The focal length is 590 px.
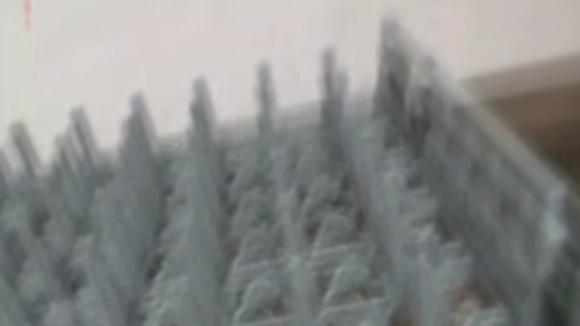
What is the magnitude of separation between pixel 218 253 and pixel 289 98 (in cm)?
25.0

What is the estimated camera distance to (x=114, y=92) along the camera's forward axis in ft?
1.916

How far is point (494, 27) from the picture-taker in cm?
60.0

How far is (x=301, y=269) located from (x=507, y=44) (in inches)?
14.28

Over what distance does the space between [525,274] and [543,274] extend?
0.036ft

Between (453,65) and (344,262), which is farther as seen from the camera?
(453,65)

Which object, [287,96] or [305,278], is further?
[287,96]

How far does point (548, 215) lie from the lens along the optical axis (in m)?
0.249

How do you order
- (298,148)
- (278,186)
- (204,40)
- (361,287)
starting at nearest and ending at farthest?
(361,287) → (278,186) → (298,148) → (204,40)

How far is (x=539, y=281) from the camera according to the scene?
0.264 meters

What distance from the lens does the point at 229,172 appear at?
502mm

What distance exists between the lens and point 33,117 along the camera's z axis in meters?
0.584

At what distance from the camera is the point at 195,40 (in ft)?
1.884

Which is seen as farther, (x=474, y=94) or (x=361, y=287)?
(x=474, y=94)

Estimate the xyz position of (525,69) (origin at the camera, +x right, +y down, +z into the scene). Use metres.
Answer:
(0.233, -0.092, 0.618)

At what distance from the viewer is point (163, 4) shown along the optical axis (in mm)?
560

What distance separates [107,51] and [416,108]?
0.311 meters

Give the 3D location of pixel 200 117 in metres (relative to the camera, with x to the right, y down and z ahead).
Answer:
(-0.079, -0.039, 0.518)

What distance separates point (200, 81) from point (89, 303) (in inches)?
11.12

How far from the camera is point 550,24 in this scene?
1.981 ft

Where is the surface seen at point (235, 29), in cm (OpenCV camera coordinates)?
(-5.4, -12.7, 57.5)

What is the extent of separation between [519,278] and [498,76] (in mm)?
381

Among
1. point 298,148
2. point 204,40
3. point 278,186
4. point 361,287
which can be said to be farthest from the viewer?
point 204,40
